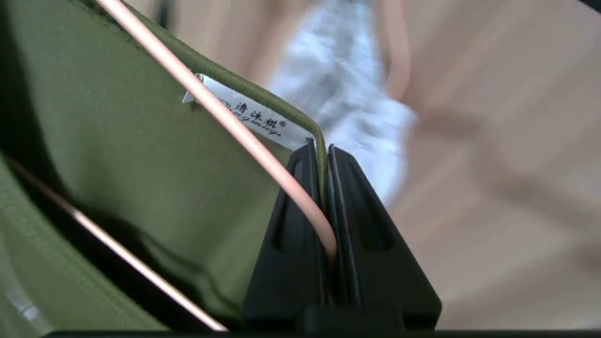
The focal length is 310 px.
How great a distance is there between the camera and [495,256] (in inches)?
25.52

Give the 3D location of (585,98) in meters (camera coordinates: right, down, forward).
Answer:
(0.435, -0.110, 0.461)

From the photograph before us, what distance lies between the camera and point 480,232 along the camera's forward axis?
0.642 metres

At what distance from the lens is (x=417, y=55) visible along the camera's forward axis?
554mm

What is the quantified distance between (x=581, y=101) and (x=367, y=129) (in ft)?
1.413

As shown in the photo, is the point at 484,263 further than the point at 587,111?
Yes

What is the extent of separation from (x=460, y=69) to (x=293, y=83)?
0.313 metres

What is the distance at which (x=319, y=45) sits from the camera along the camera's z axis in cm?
38.7

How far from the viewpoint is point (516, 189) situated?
570mm

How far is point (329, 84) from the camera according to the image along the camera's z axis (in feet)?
1.170

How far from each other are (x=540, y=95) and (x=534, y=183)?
0.162 metres

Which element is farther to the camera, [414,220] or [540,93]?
[414,220]

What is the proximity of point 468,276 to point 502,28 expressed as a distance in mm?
528

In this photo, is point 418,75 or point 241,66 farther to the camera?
point 241,66

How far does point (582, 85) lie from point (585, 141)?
0.091 meters

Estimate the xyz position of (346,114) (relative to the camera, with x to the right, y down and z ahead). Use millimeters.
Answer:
(46, -56, 302)

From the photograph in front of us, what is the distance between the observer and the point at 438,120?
58.9cm

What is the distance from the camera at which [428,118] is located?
23.41 inches

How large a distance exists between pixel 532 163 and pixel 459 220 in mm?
181

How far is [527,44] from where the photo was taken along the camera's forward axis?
1.528ft

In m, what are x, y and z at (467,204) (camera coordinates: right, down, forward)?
(0.348, 0.070, 0.631)
